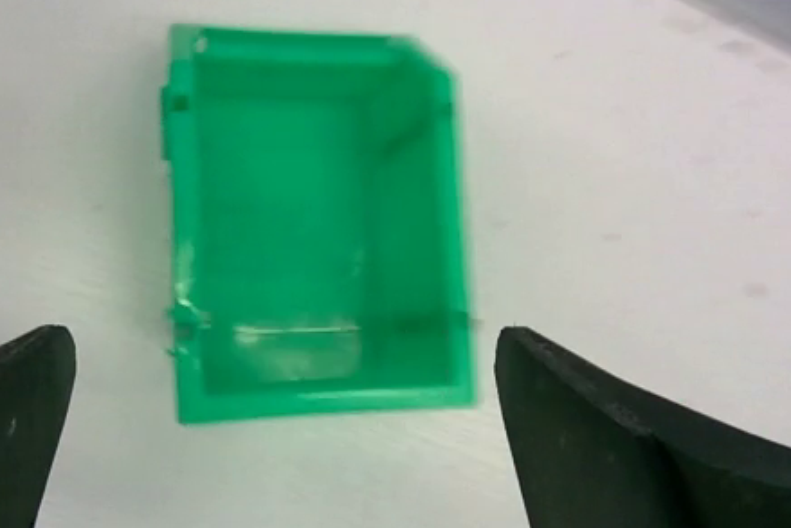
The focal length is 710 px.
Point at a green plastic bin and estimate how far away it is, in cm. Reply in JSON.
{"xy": [323, 298], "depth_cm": 35.4}
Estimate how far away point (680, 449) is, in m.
0.080
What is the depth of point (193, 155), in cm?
27.6
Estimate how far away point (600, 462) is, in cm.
9.7
